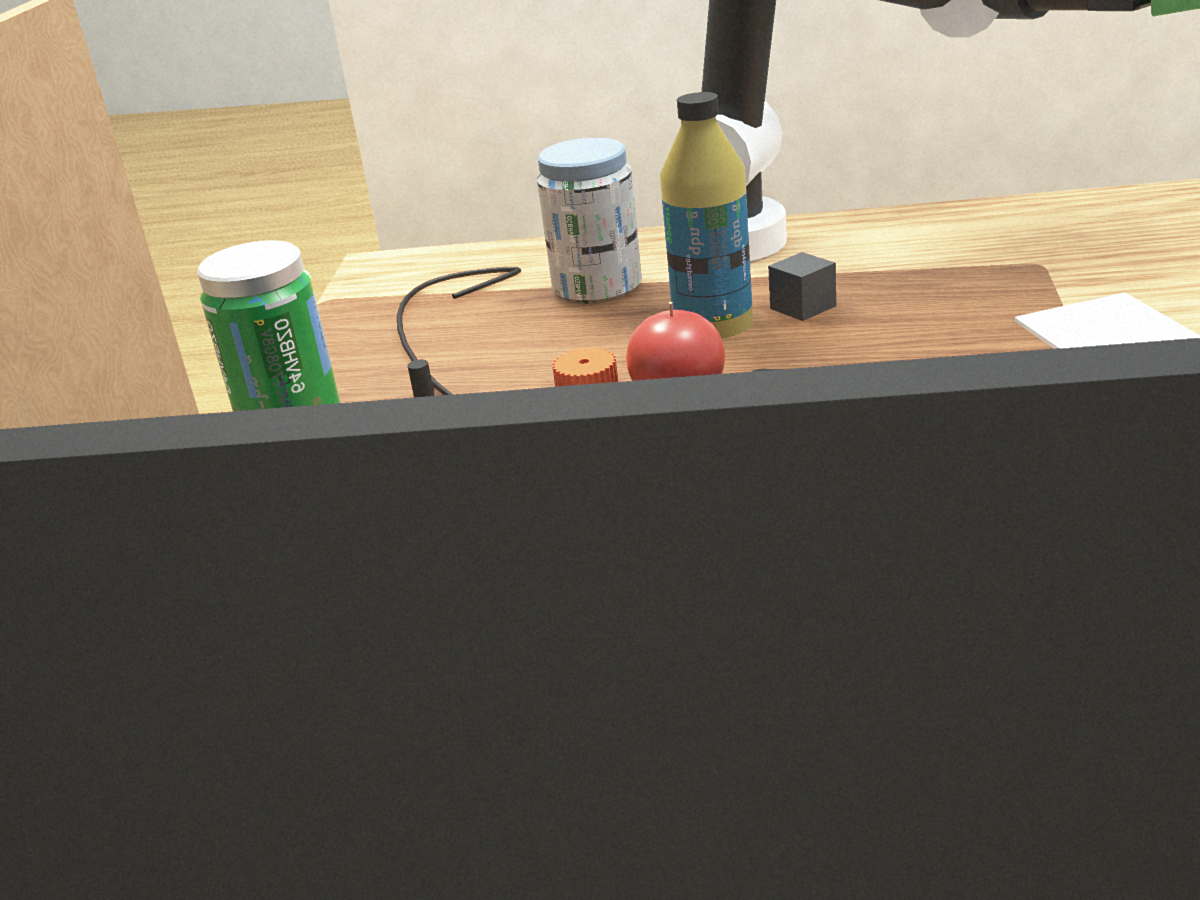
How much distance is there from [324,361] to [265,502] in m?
0.511

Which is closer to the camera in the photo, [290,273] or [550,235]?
[290,273]

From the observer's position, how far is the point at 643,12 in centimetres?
127.8

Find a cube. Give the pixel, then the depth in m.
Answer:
(802, 286), 0.976 m

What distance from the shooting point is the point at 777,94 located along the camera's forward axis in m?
1.313

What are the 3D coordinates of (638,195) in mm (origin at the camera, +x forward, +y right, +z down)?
(1375, 42, -279)

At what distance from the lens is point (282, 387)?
0.826 m

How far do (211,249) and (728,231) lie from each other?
8.412 ft

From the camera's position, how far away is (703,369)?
856 mm

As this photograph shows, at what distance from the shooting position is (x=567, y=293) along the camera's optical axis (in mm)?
1065

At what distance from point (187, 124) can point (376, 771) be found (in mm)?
4459

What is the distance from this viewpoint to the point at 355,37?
1304mm

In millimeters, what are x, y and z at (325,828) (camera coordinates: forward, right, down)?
(413, -91, 125)

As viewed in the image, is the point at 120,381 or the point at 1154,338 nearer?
the point at 1154,338

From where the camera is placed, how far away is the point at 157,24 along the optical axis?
449.8cm

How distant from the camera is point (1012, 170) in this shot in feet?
4.401

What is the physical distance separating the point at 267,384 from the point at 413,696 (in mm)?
484

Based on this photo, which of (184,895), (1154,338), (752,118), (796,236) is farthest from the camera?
(796,236)
